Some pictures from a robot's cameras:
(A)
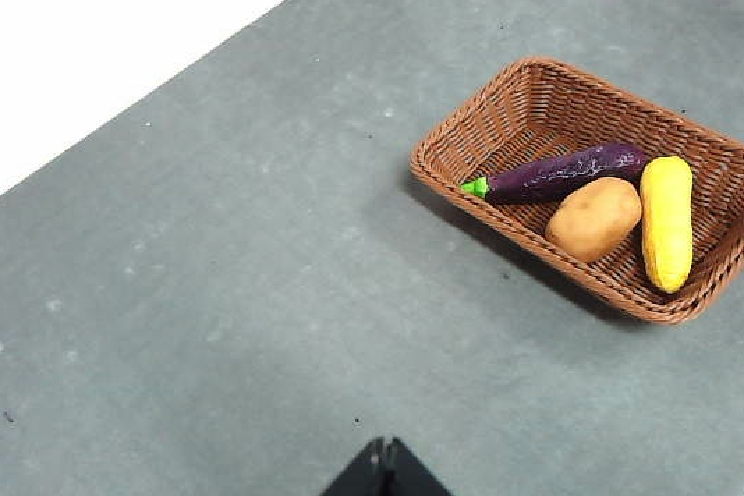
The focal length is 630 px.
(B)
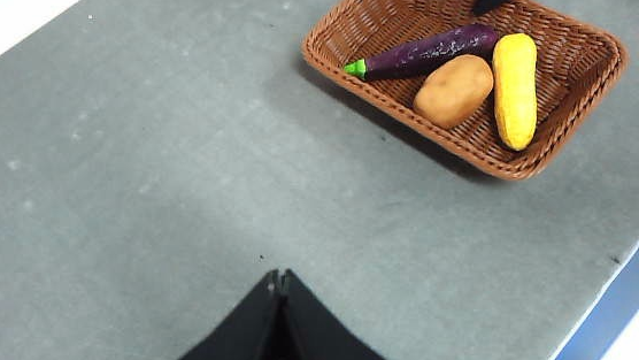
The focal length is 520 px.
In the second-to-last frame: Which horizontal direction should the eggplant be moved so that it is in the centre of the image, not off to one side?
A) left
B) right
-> A)
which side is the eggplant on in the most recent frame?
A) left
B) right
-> B)
